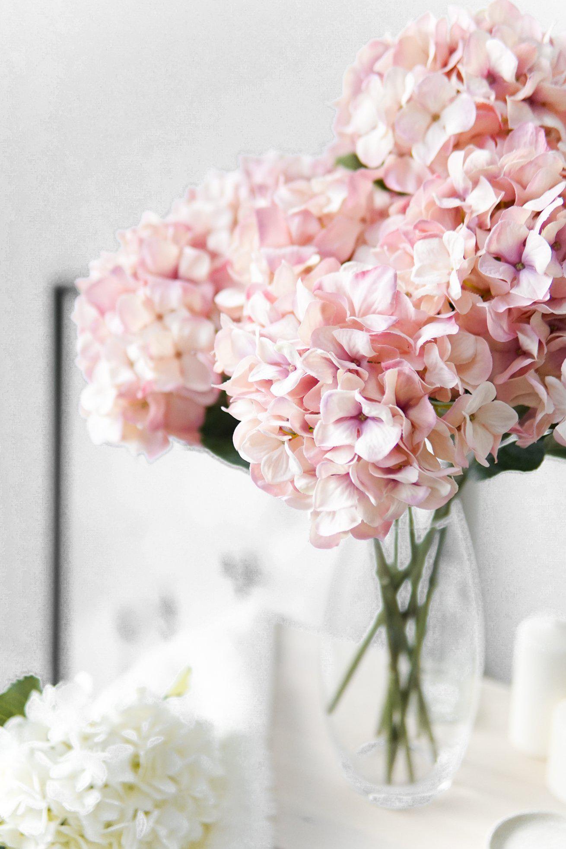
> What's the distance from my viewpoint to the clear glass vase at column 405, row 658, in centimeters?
86.7 centimeters
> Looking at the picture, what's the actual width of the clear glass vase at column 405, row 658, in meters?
0.121 meters
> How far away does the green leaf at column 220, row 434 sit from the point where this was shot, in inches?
32.7 inches
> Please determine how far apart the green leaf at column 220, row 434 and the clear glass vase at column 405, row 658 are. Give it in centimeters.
22.0 centimeters
